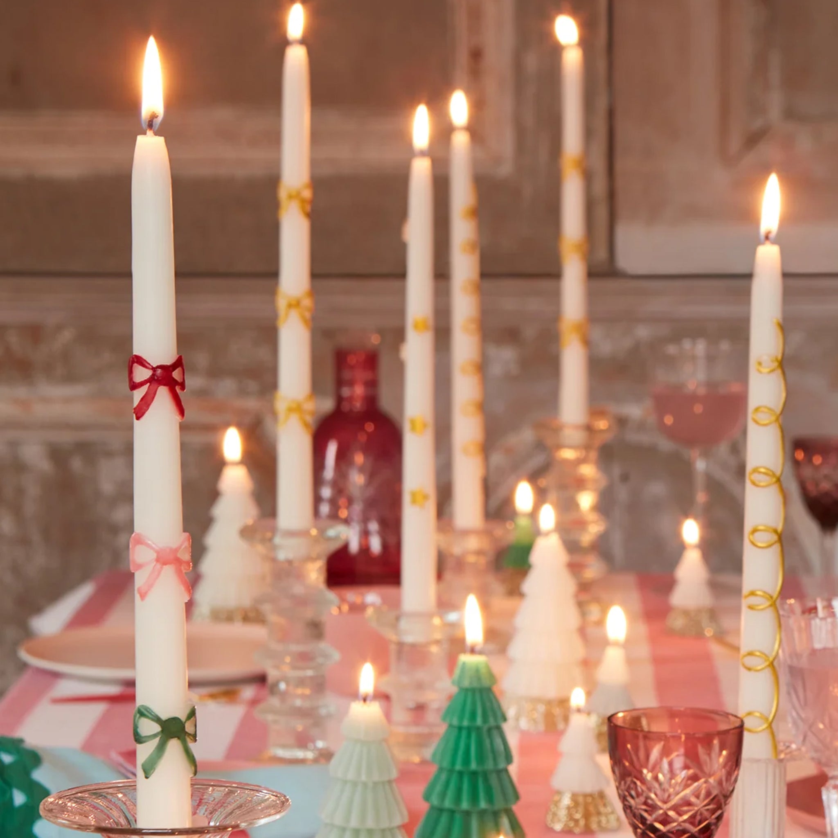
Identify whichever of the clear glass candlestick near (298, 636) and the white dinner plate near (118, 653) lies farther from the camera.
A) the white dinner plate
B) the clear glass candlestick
A)

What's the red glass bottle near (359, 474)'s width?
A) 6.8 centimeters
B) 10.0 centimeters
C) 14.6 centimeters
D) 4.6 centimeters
A)

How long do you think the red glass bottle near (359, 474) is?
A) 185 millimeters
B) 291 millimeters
A)

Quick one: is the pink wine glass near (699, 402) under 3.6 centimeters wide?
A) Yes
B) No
B)

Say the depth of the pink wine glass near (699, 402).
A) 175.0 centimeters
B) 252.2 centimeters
A)

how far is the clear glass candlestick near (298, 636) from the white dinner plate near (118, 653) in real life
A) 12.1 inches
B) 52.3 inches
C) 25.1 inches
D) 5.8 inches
A)

